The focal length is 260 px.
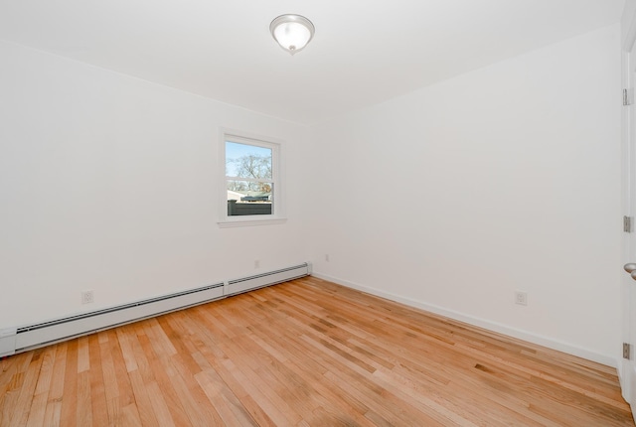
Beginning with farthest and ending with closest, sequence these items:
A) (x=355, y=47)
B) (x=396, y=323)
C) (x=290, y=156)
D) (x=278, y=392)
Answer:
(x=290, y=156), (x=396, y=323), (x=355, y=47), (x=278, y=392)

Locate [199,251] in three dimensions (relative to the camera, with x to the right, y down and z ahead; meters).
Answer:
(-1.50, 0.48, 3.23)

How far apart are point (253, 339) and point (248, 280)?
1.29 metres

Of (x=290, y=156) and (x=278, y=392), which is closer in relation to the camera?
(x=278, y=392)

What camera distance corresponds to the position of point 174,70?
2598 millimetres

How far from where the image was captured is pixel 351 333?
246cm

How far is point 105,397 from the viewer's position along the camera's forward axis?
166cm

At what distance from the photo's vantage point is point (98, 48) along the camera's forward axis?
2232 millimetres

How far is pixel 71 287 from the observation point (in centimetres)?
241

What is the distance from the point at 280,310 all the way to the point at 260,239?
3.98 ft

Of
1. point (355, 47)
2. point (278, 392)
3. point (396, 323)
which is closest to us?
point (278, 392)

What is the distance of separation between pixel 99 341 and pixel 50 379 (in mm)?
519

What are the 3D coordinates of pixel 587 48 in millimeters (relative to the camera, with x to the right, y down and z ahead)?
(2104, -1290, 1999)

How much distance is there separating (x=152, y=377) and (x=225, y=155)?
8.36 ft

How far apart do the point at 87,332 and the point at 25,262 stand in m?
0.81

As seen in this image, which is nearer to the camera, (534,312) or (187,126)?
(534,312)

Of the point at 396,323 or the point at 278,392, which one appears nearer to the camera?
the point at 278,392

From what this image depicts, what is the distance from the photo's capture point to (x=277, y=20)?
1.84 m

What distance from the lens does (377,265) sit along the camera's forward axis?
349cm

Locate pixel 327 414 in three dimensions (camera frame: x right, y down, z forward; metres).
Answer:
(0.06, 1.19, 1.51)

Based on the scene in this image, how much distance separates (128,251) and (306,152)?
2.89 m

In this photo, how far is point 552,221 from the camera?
2.16 m
